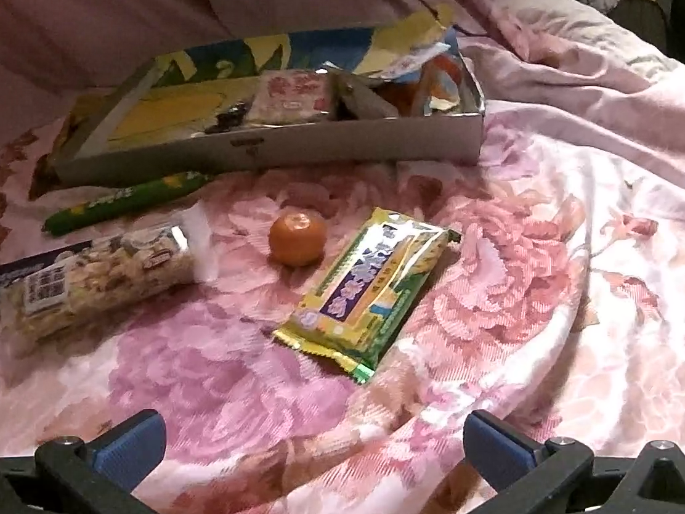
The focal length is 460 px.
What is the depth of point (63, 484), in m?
0.069
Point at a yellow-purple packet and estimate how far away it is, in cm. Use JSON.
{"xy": [348, 318], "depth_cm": 23.7}
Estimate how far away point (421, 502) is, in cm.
16.3
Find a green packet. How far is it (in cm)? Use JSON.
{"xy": [143, 196], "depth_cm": 32.1}
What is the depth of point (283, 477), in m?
0.182
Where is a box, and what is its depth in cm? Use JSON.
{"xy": [88, 157], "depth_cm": 33.2}
